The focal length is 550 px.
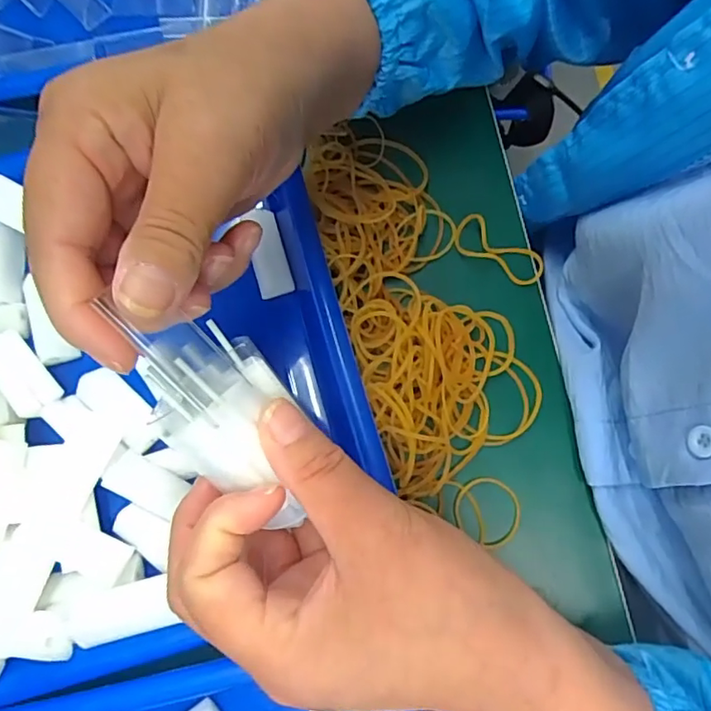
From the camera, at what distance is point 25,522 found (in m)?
0.25

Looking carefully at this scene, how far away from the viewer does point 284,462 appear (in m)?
0.18

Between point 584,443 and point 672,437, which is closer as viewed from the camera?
point 672,437

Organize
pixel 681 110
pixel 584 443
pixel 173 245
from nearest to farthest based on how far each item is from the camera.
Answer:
pixel 173 245 → pixel 681 110 → pixel 584 443

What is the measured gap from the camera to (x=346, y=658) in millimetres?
163

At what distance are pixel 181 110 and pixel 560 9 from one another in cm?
22.3

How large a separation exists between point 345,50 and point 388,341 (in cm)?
12.5

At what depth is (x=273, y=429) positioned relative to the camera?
18.2 centimetres

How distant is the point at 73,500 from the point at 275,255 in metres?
0.15

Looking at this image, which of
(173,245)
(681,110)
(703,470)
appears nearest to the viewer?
(173,245)

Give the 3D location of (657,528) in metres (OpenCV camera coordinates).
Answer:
(0.149, 0.085, 0.274)

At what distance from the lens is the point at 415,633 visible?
0.16 meters

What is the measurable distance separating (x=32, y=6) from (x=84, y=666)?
35.3 centimetres

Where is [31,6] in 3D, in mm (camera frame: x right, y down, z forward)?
(-188, -203, 322)

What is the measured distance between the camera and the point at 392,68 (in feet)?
0.79

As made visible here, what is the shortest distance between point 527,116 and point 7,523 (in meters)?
0.59

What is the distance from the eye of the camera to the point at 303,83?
19.2 cm

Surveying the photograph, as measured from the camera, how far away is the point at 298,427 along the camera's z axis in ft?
0.61

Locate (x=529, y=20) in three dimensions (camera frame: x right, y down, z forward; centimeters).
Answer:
(8.3, -16.0, 26.5)

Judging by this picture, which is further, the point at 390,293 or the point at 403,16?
the point at 390,293

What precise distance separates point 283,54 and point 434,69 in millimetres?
103

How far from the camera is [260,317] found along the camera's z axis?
11.44 inches

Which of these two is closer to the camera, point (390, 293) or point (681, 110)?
point (681, 110)
